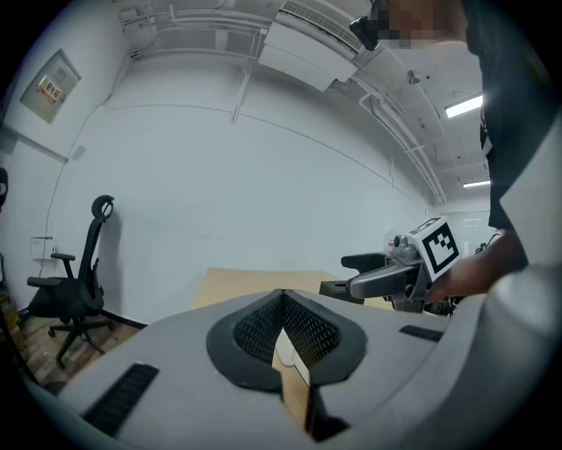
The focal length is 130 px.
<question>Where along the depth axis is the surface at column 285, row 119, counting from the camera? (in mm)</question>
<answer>~1171 millimetres.</answer>
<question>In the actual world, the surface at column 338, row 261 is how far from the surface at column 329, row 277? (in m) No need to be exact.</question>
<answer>~0.42 metres.</answer>
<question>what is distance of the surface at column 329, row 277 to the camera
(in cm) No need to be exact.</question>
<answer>~101 centimetres.</answer>
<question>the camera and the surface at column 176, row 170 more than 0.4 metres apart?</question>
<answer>Yes.</answer>
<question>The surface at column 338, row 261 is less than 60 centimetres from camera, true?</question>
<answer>No.</answer>
